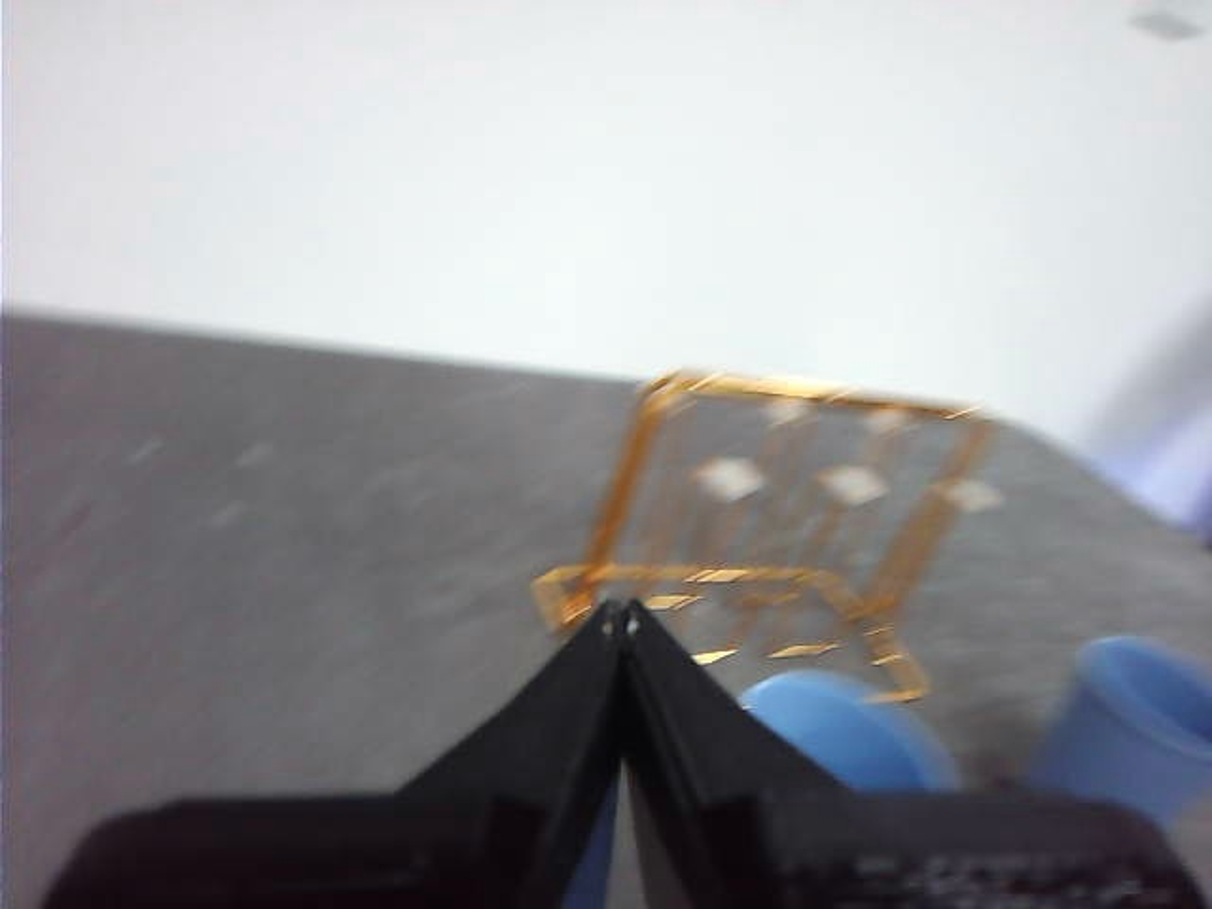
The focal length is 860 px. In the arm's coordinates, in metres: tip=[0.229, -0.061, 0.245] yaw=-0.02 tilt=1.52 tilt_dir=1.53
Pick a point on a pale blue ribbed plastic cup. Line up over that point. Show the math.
Pale blue ribbed plastic cup: at (1129, 737)
Where the gripper would land: below the picture
Gap right in the picture: about 0.297 m
Gap up in the picture: about 0.218 m
Picture right, in the arm's axes = (cos(yaw), sin(yaw)) = (cos(-0.02), sin(-0.02)) = (1.000, -0.020)
Picture up, in the arm's axes = (-sin(yaw), cos(yaw)) = (0.020, 1.000)
Move = gap right * picture right + gap up * picture up = 0.297 * (1.000, -0.020) + 0.218 * (0.020, 1.000) = (0.301, 0.212) m
Goal = tip + move = (0.229, -0.061) + (0.301, 0.212) = (0.530, 0.151) m
Distance to move = sqrt(0.301^2 + 0.212^2) = 0.368 m
Lined up before moving (within 0.02 m)? 0.368 >= 0.02, so no
